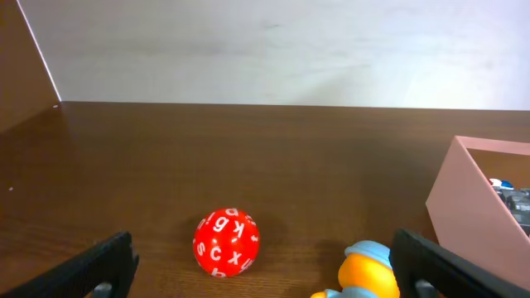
Q: If the image is given a quarter turn counterclockwise, would the blue cap at pixel <367, 247> end up below or above the ball?
A: above
Q: Sweeping the ball farther from the blue cap at pixel <367, 247>: fingers go on which side of the ball, right or left, in the camera view?
A: right
